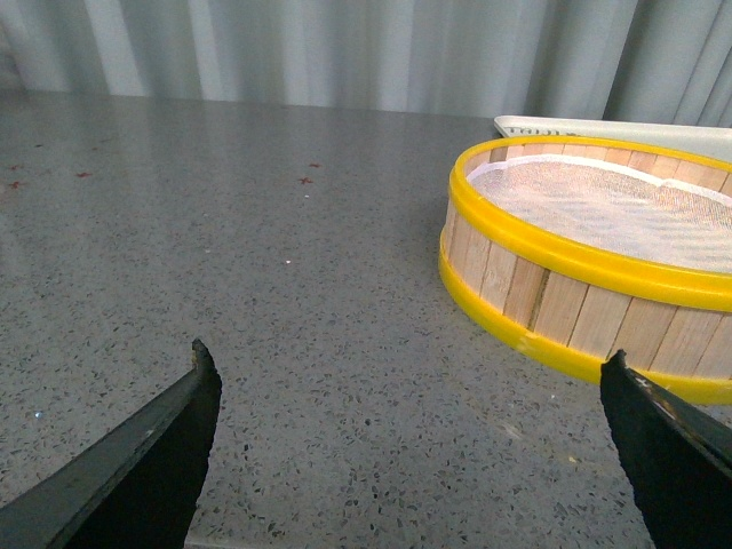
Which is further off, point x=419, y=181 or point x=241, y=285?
Point x=419, y=181.
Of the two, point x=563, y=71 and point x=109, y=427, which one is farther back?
Point x=563, y=71.
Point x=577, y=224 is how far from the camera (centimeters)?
~31.3 cm.
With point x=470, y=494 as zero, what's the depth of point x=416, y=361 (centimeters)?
~6.0 cm.
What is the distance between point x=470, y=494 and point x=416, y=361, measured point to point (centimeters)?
~7.3 cm.
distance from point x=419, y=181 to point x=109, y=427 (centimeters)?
~35.2 cm.
